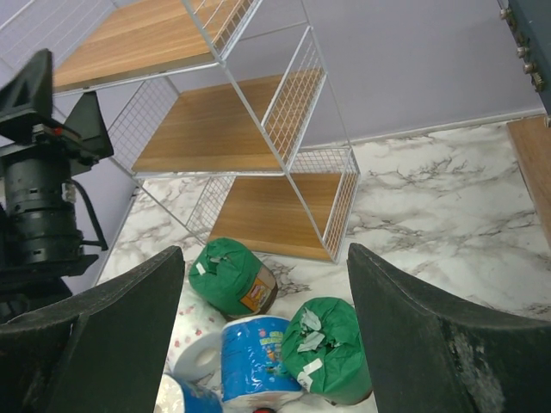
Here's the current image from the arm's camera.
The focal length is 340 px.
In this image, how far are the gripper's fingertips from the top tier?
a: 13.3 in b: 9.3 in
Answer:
a: 13.3 in
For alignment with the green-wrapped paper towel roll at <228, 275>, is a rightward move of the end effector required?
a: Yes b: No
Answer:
b: No
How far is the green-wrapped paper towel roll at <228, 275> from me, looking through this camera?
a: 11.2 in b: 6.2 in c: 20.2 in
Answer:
c: 20.2 in
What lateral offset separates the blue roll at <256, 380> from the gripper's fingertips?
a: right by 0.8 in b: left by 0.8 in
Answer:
b: left by 0.8 in
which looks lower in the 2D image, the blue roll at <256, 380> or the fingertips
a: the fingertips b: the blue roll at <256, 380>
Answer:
b: the blue roll at <256, 380>
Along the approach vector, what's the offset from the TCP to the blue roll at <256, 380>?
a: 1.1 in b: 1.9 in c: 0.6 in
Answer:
a: 1.1 in
